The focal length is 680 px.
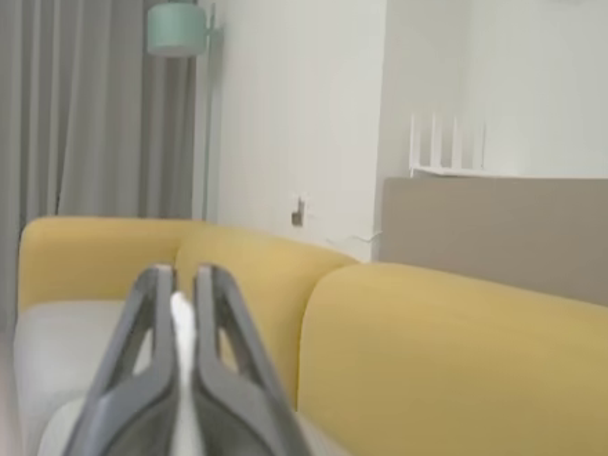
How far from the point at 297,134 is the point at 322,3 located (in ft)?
1.506

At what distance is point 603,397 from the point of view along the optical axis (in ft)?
2.965

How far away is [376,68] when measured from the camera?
6.583 ft

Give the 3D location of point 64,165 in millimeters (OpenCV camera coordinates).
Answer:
(-1279, -340, 3463)

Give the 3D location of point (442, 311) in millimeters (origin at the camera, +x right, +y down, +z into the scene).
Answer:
(236, 146, 1239)

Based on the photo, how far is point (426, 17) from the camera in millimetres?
2020

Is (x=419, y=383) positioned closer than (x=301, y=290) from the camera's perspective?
Yes

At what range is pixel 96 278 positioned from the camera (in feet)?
8.721

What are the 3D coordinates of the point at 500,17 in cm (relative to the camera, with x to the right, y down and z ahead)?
(53.0, -58.0, 196.9)

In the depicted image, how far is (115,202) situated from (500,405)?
9.492 ft

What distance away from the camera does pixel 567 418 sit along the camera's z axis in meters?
0.936

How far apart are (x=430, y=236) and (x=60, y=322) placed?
123.3cm

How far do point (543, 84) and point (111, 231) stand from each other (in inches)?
66.48

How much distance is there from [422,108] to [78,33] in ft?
7.253

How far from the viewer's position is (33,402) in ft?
5.226

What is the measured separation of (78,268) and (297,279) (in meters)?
1.250

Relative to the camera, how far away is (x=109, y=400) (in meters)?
0.075

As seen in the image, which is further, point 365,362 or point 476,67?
point 476,67

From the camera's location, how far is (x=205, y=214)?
3514 millimetres

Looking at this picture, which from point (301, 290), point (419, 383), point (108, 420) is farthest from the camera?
point (301, 290)

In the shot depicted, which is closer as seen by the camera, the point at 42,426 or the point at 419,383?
the point at 419,383

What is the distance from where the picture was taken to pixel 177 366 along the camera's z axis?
0.083m

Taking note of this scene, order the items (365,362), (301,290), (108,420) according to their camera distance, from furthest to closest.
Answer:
(301,290) > (365,362) > (108,420)
